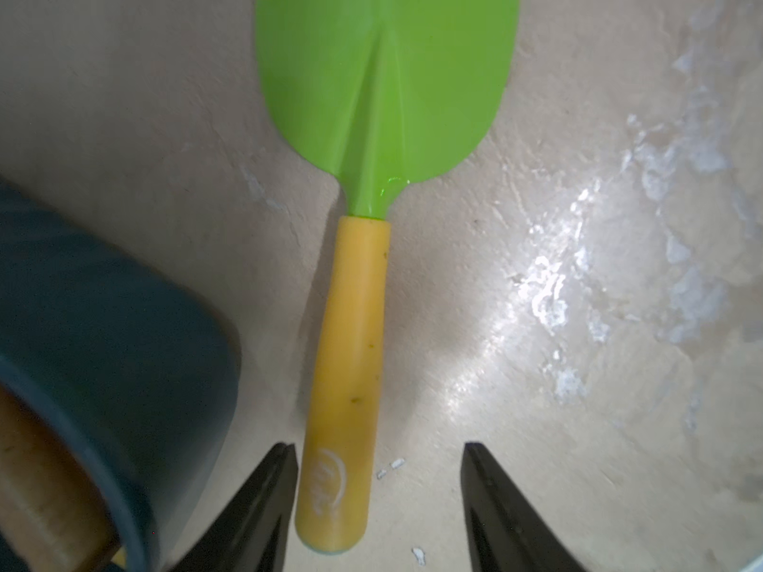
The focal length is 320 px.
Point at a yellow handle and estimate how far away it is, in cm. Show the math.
Position in the image: (348, 370)
Endpoints: (313, 382), (381, 389)
Apparent size = √((381 − 313)² + (389 − 382)²) = 68 px
Actual size ≈ 2.1 cm
Distance from the camera = focal length × actual size / apparent size = 320 × 2.1 / 68 = 9.9 cm
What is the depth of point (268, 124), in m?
0.102
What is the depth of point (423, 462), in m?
0.136
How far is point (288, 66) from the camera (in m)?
0.094
